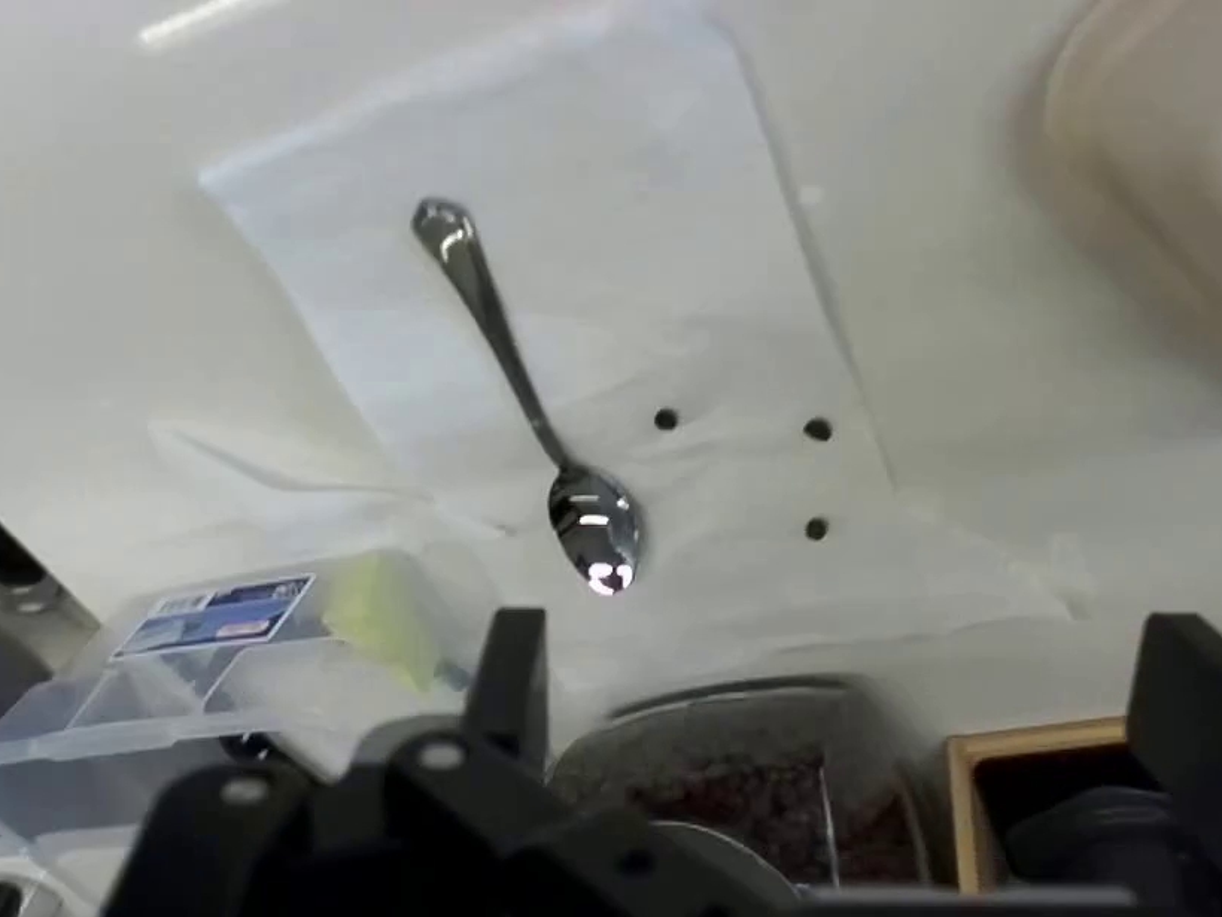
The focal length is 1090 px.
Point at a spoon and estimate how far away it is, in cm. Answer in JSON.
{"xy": [587, 501], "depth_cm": 42.4}
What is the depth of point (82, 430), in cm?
45.5
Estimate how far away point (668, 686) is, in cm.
50.9
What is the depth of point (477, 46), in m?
0.321
